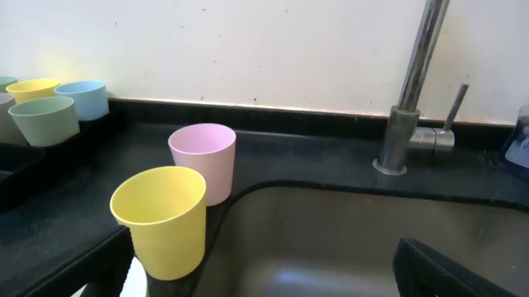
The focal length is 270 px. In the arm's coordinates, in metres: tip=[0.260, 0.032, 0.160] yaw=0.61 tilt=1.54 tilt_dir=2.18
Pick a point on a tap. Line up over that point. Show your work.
Tap: at (410, 91)
Going straight down, the gripper lands: below the picture
Error right in the picture ≈ 0.186 m
Error up in the picture ≈ 0.278 m
Picture right, in the arm's axes = (cos(yaw), sin(yaw)) = (cos(0.61), sin(0.61)) = (0.820, 0.573)
Picture up, in the arm's axes = (-sin(yaw), cos(yaw)) = (-0.573, 0.820)
Move = error right · picture right + error up · picture up = 0.186 · (0.820, 0.573) + 0.278 · (-0.573, 0.820) = (-0.007, 0.335) m
Goal = tip + move = (0.260, 0.032) + (-0.007, 0.335) = (0.253, 0.367) m
Length of the move = √((-0.007)² + 0.335²) = 0.335 m
Lined up to begin with (within 0.02 m)? 0.335 ≥ 0.02, so no
